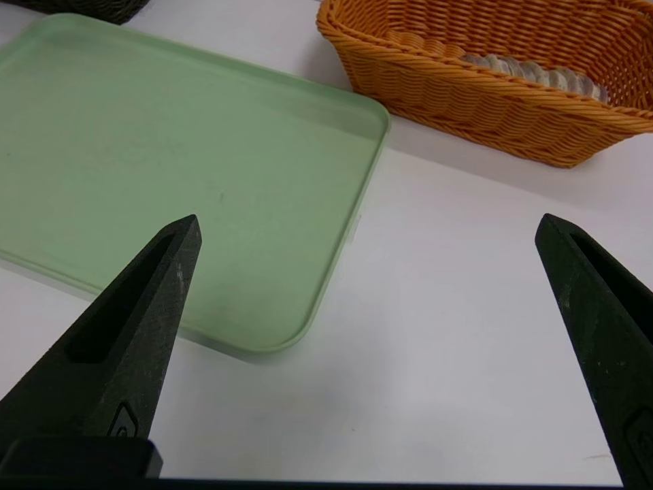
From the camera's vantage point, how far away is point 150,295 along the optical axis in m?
0.09

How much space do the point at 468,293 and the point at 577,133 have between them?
0.523 ft

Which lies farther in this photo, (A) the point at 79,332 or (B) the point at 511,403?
(B) the point at 511,403

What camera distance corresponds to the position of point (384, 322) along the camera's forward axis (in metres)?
0.31

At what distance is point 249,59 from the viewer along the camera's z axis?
17.99 inches

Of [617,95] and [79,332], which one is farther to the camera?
[617,95]

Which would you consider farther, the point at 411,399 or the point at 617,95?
the point at 617,95

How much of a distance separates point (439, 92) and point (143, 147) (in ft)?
0.84

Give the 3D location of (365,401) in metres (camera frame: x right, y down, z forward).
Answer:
(0.025, 0.099, 0.277)

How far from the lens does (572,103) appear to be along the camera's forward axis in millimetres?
320

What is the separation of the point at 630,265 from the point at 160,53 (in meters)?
0.47

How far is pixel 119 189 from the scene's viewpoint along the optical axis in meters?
0.35

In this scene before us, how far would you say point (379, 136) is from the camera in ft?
1.33

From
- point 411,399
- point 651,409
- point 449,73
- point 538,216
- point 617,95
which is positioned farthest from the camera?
point 617,95

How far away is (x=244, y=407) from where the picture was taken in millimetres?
271

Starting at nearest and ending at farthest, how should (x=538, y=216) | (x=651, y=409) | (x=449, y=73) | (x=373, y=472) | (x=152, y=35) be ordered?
(x=651, y=409), (x=373, y=472), (x=449, y=73), (x=538, y=216), (x=152, y=35)

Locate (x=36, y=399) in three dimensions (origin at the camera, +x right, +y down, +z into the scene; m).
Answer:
(-0.042, 0.022, 0.064)

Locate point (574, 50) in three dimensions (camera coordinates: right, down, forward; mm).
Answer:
(253, -199, 447)

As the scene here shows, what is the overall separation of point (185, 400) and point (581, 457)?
0.807ft

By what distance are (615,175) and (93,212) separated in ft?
1.49

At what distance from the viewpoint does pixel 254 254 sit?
329mm

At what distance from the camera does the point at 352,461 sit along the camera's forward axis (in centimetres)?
25.8

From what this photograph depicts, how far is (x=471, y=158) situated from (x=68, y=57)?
0.40 m
